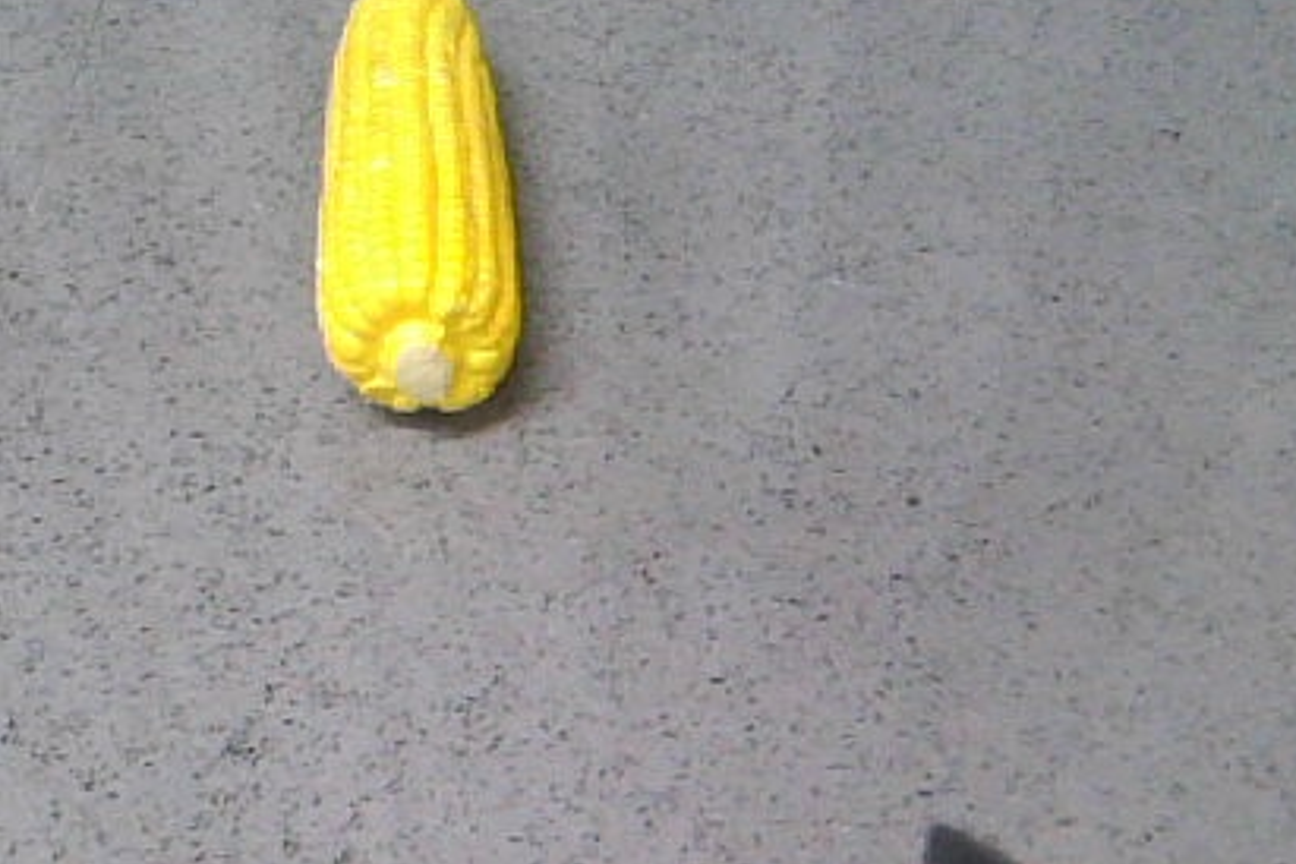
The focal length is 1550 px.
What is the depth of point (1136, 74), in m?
0.49
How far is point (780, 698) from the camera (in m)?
0.34
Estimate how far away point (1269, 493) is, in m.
0.38
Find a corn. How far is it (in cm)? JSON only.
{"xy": [414, 184], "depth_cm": 37.9}
